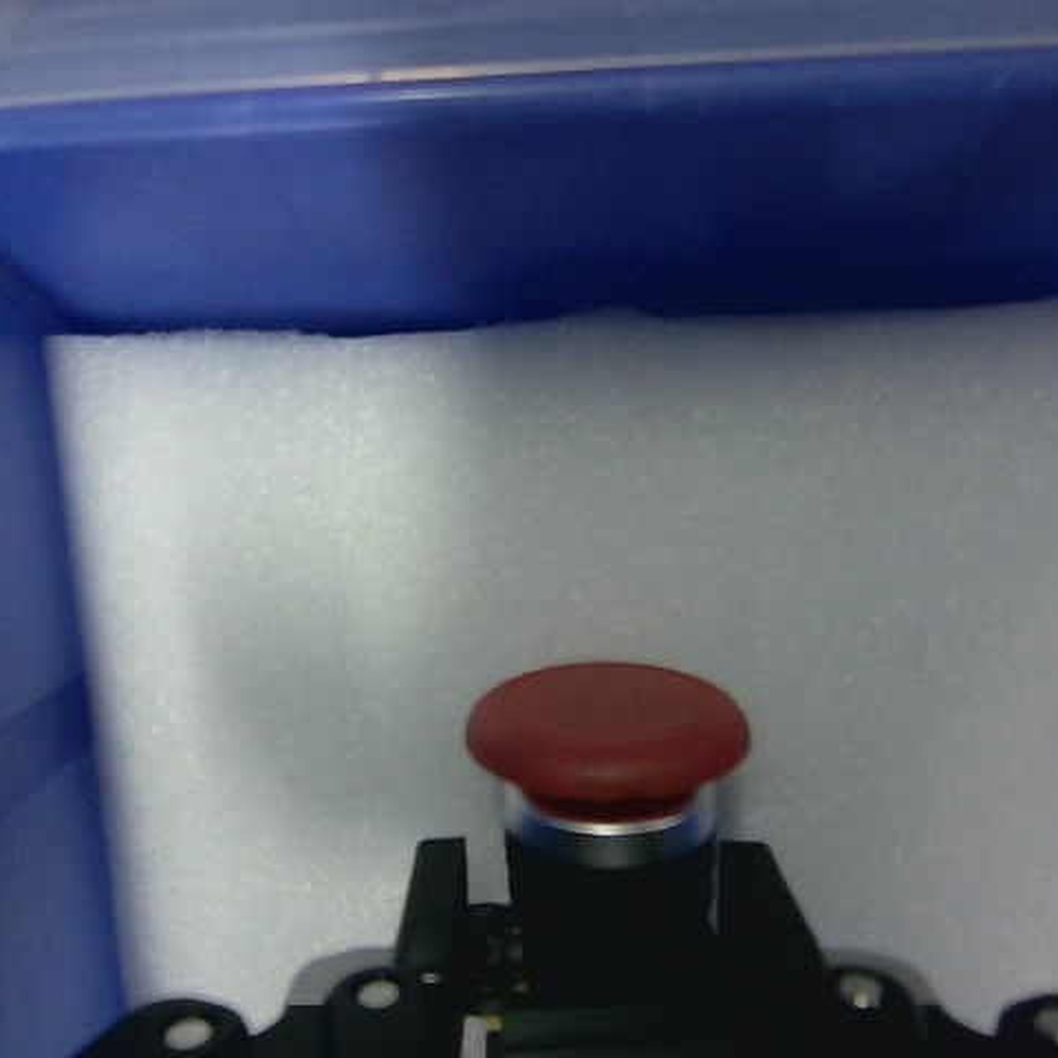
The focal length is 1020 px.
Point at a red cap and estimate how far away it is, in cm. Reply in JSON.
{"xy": [602, 739], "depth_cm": 13.0}
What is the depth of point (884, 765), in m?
0.161
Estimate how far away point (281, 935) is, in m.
0.165
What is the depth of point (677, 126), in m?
0.119
